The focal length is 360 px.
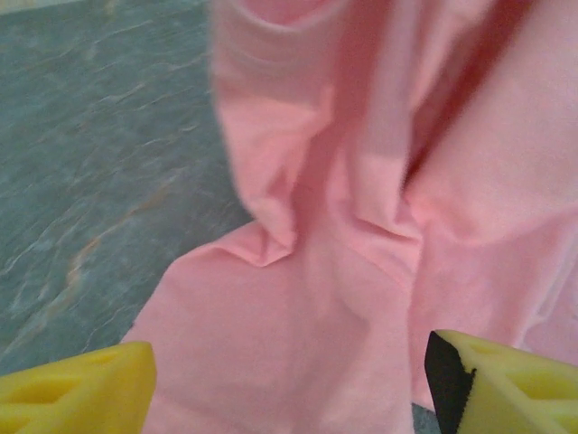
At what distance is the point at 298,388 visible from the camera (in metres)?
0.175

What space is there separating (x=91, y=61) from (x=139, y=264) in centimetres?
19.5

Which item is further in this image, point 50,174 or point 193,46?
point 193,46

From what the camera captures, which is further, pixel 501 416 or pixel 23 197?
pixel 23 197

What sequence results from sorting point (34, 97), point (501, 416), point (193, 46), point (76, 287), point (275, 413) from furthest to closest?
point (193, 46) > point (34, 97) > point (76, 287) > point (275, 413) > point (501, 416)

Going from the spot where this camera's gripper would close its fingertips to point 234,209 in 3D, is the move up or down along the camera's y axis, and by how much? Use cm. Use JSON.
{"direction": "up", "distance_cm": 4.0}

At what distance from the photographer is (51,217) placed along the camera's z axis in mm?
216

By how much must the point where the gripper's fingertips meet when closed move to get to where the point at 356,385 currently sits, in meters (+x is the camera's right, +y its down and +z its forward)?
(0.034, 0.047, 0.078)

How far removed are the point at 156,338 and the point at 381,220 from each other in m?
0.129

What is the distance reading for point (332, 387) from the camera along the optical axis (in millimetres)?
175

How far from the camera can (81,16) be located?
32.4 centimetres

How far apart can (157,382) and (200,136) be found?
0.545 ft

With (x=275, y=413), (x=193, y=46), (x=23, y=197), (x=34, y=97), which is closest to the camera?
(x=275, y=413)

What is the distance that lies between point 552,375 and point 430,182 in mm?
100

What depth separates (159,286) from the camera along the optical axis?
7.83 inches

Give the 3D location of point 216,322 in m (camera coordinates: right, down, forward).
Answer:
(-0.037, 0.056, 0.191)

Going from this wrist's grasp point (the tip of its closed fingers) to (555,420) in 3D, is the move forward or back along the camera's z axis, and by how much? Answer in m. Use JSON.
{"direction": "back", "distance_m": 0.039}

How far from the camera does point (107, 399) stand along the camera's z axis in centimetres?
7.2

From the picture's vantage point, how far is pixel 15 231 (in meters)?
0.209

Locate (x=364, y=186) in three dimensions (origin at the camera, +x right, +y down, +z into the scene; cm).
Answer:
(3.5, -1.4, 15.5)

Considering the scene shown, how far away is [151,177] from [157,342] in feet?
0.358

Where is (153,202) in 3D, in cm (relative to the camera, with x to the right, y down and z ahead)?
(-8.4, -1.0, 22.8)

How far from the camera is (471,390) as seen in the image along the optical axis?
0.236 feet

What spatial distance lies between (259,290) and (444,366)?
0.427 ft

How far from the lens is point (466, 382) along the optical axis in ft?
0.243

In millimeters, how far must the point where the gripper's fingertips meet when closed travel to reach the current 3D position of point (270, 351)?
98
